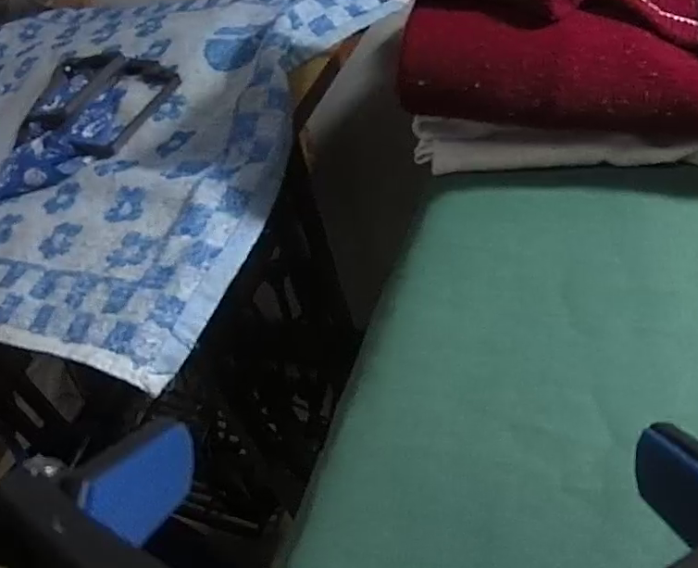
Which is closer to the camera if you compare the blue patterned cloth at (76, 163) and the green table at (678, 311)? The green table
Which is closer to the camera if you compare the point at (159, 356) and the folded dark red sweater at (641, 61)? The folded dark red sweater at (641, 61)
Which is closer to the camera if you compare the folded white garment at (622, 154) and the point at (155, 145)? The folded white garment at (622, 154)
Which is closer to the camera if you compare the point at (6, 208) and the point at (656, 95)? The point at (656, 95)
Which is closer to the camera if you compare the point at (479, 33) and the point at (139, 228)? The point at (479, 33)
